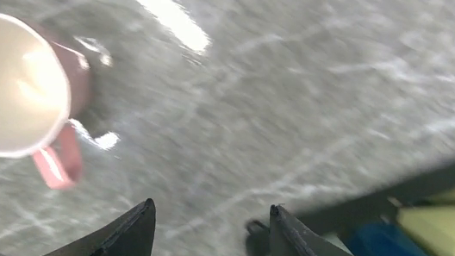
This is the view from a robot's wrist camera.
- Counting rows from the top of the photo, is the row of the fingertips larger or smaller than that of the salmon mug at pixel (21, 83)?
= Larger.
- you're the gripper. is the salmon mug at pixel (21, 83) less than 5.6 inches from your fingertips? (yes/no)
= No.
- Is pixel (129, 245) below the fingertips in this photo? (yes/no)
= Yes.
